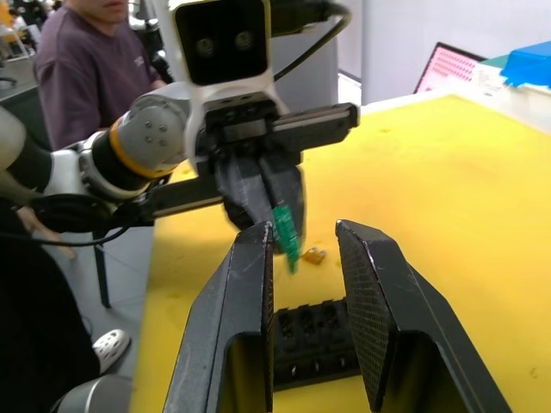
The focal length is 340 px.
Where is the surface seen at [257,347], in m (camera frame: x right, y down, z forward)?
(-0.003, 0.026, 0.060)

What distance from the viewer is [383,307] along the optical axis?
0.208 ft

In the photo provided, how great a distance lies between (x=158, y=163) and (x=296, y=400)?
20.7 centimetres

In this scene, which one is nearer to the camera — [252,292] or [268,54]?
[252,292]

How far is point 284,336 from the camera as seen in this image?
8.80 inches

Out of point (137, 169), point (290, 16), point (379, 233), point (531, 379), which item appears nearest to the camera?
point (379, 233)

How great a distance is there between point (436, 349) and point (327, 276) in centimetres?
24.5

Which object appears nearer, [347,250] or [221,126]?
[347,250]

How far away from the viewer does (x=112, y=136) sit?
0.914 feet

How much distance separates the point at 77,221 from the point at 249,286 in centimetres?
31.2

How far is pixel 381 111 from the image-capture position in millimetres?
581

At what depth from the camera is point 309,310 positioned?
0.240 m

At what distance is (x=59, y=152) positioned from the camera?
1.053ft

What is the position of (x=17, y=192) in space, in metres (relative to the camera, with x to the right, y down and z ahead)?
(-0.228, -0.010, 0.294)

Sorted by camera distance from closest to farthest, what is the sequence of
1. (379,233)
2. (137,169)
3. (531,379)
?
(379,233) → (531,379) → (137,169)

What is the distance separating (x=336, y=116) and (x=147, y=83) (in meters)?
0.980

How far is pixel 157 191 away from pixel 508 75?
552mm

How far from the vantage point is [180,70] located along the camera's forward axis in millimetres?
163

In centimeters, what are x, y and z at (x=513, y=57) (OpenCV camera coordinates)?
(35.1, -21.7, 49.2)

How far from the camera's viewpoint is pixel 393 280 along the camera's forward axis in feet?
0.223

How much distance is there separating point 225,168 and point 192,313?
10.2 centimetres

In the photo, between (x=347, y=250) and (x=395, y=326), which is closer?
(x=395, y=326)

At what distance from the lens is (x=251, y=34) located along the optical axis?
0.149 metres
